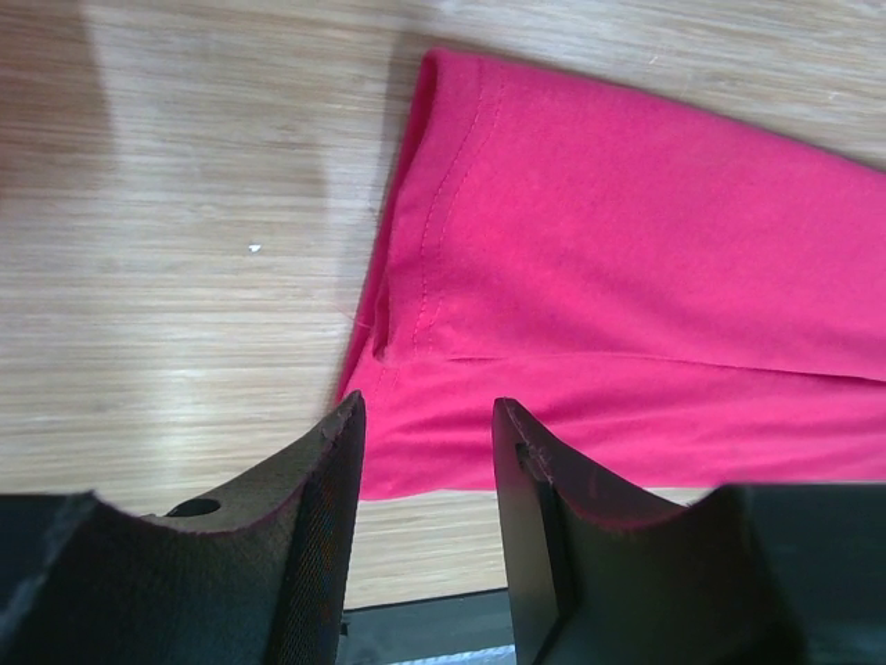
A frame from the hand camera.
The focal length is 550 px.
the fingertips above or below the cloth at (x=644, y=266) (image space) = below
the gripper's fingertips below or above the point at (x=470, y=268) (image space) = below
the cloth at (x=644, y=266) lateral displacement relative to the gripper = right by 8.5 cm
